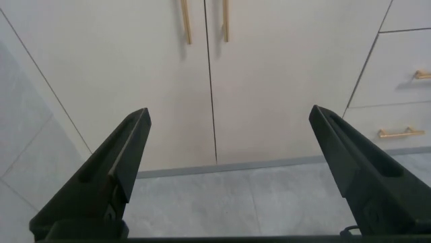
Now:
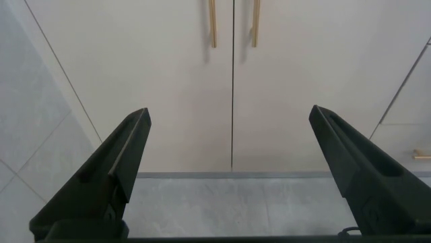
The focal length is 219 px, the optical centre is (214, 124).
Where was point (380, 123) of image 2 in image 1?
[347, 107]
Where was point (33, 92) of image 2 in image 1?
[13, 97]
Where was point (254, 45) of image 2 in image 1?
[226, 40]
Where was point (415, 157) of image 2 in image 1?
[381, 136]
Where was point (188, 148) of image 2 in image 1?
[172, 145]
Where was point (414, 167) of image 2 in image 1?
[383, 146]
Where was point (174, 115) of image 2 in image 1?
[157, 112]
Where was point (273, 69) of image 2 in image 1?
[246, 63]
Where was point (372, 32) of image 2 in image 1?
[331, 24]
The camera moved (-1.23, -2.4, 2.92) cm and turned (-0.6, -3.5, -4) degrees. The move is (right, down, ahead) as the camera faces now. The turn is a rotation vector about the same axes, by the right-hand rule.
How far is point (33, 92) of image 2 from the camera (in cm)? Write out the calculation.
In image 1: (13, 97)
Lens distortion: small
Without the rotation = (13, 97) rotated by (0.6, 3.5, 4) degrees = (38, 83)
Disparity in y = 83 - 92 = -9 px, too small to triangulate
Estimated depth ~ 47.2 cm
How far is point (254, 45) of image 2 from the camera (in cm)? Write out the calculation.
In image 1: (226, 40)
Lens distortion: small
Without the rotation = (226, 40) rotated by (0.6, 3.5, 4) degrees = (246, 38)
Disparity in x = 246 - 254 = -8 px, too small to triangulate
Estimated depth ~ 42.8 cm
